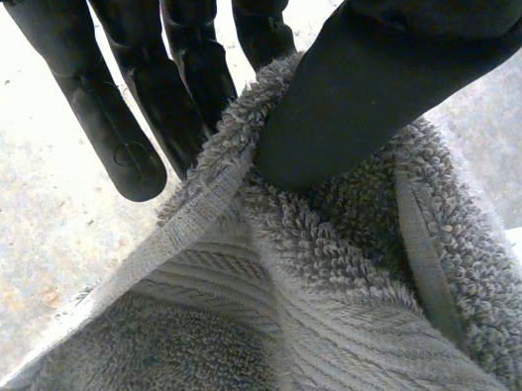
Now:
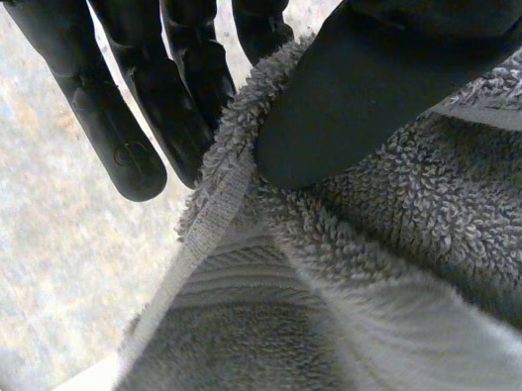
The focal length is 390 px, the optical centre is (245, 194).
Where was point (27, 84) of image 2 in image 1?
[13, 265]
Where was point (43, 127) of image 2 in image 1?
[27, 306]
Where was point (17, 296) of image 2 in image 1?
out of view
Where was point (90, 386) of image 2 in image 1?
out of view
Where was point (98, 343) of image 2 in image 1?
out of view
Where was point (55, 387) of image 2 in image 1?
out of view
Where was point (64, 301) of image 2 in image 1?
out of view
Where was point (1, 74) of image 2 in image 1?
out of view
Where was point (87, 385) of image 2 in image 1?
out of view
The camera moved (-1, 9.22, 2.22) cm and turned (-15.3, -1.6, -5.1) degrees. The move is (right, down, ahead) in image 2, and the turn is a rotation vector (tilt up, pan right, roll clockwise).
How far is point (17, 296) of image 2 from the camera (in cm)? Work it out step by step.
In image 1: out of view, so can't triangulate
Depth ≈ 66.8 cm
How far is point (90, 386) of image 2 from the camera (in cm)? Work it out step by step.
In image 1: out of view, so can't triangulate
Depth ≈ 64.5 cm
